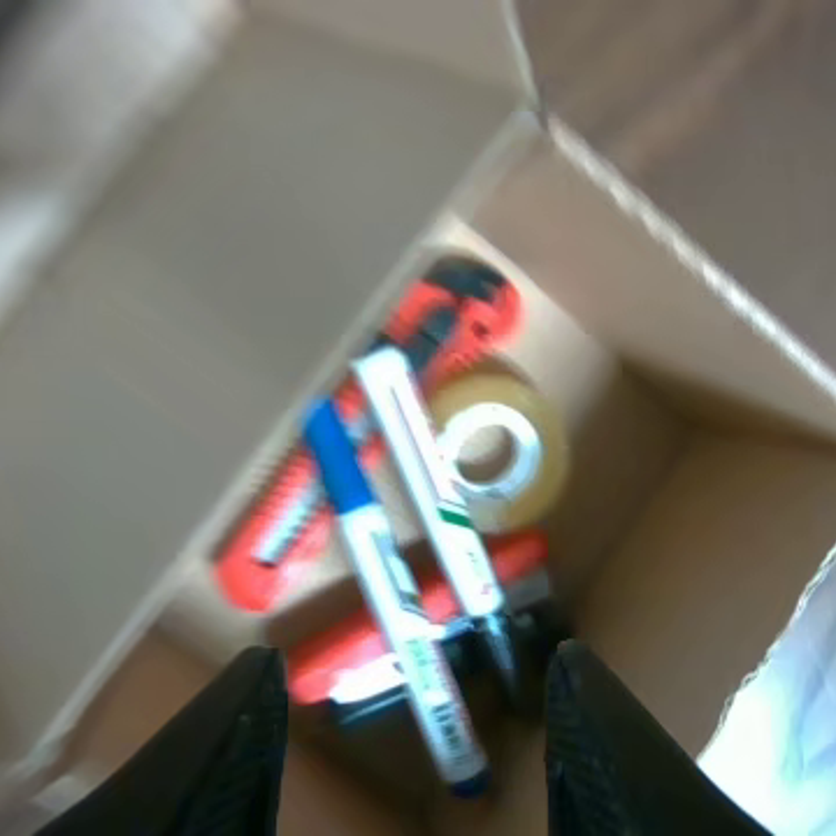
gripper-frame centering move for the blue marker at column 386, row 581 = Left 0.006 m; down 0.082 m.
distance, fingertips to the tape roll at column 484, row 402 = 0.174 m.
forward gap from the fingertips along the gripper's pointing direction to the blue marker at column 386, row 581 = 0.125 m.
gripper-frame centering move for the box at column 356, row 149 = Left 0.012 m; up 0.049 m.
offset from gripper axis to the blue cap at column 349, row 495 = Left 0.018 m; down 0.059 m.
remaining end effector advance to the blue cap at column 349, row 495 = 0.140 m.
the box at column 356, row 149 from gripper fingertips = 0.140 m.
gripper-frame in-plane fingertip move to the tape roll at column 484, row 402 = Right 0.027 m; down 0.038 m.
